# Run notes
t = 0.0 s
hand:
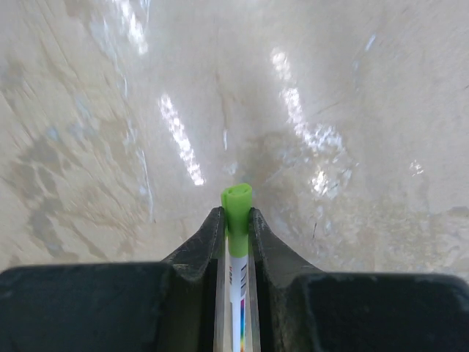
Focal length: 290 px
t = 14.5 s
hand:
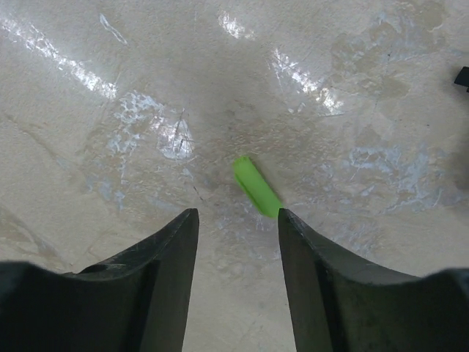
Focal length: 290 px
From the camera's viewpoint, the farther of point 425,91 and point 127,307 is point 425,91.
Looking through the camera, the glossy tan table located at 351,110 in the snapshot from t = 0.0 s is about 172 millimetres away.
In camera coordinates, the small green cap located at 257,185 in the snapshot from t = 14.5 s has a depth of 170 millimetres.
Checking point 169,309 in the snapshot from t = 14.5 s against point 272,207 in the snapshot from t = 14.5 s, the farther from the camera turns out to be point 272,207 in the snapshot from t = 14.5 s.
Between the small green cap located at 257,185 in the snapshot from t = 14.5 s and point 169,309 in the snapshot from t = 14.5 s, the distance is 94 millimetres.
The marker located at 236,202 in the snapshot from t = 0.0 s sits 136 millimetres from the camera.
